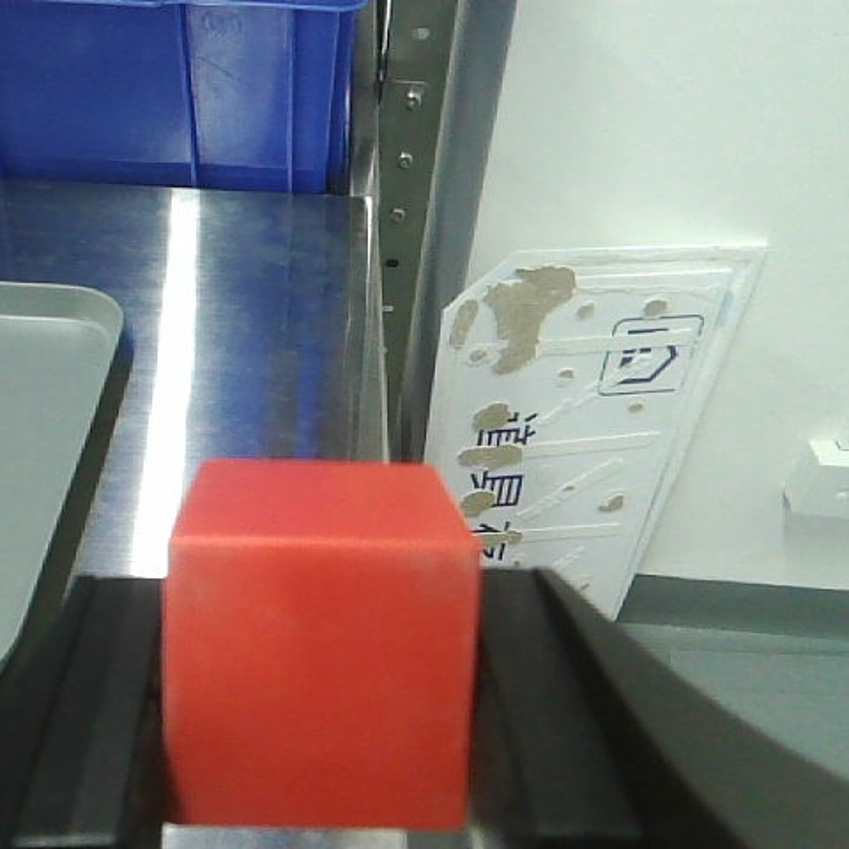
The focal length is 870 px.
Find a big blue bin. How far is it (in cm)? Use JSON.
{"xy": [163, 92], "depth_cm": 53.7}
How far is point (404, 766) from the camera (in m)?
0.095
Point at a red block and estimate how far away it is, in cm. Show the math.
Pixel: (324, 579)
Edge pixels: (165, 641), (474, 648)
Apparent size = √((474 − 165)² + (648 − 641)²) = 309 px
Actual size ≈ 3.3 cm
Depth = focal length × actual size ÷ apparent size = 870 × 3.3 ÷ 309 = 9.3 cm
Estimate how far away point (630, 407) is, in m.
0.956
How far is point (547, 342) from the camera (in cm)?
88.9
